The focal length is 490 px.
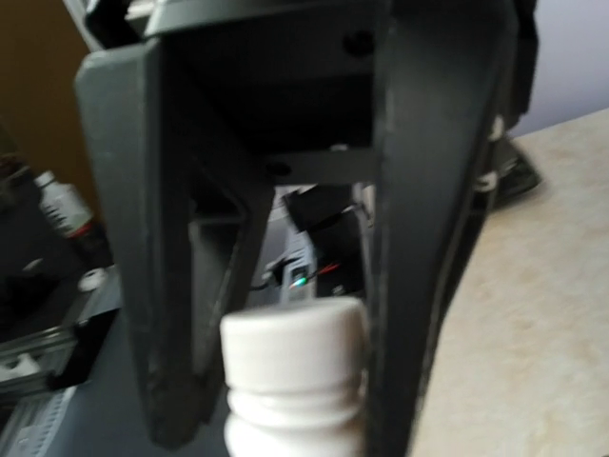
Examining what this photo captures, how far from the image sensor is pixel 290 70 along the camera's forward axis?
0.305ft

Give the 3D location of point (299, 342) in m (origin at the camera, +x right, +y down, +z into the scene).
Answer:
(0.000, 0.018, 0.074)

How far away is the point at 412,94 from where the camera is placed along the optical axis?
7.0 centimetres

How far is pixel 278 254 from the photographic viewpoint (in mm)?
746

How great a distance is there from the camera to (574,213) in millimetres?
552

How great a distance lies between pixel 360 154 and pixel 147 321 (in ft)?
0.218

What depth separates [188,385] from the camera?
9.5cm

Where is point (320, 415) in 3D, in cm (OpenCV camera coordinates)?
(0.3, 2.9, 7.4)

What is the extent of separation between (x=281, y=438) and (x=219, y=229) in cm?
6.6

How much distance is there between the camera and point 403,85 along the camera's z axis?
7.0cm

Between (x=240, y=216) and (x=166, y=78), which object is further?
(x=240, y=216)

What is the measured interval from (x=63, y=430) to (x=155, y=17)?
0.663 meters

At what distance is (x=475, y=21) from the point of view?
6.8 centimetres

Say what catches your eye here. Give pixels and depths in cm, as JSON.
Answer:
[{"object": "cap", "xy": [296, 333], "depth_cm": 7.4}]

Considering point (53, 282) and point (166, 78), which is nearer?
point (166, 78)

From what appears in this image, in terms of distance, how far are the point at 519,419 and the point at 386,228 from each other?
15.26 inches

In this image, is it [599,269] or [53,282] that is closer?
[599,269]

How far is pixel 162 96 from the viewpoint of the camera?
0.284ft
